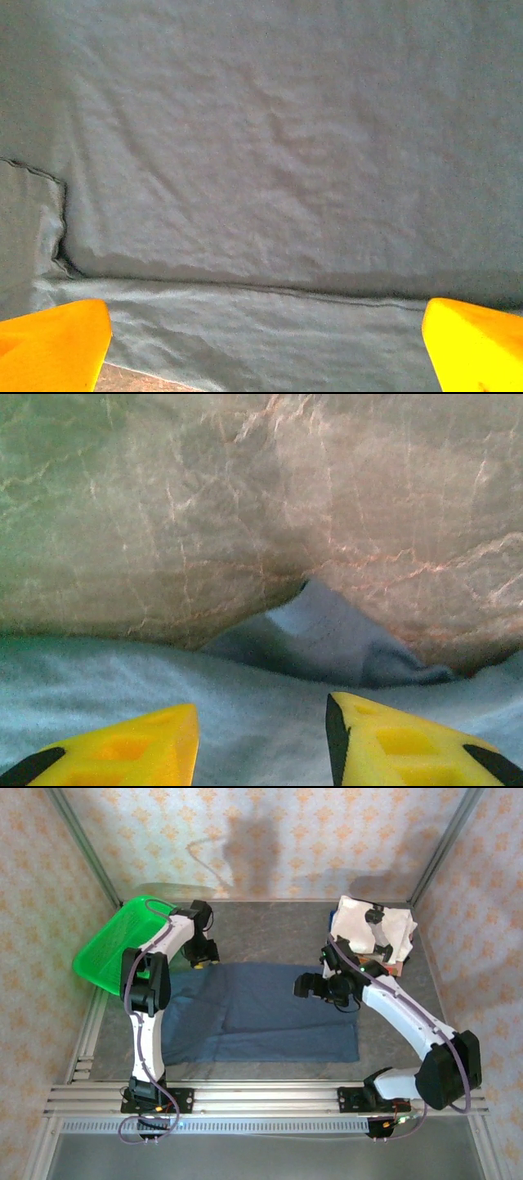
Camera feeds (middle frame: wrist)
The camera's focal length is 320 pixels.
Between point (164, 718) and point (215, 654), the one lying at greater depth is point (215, 654).
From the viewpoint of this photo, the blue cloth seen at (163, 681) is 4.5 inches away.
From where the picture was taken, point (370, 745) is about 2.5 inches away.
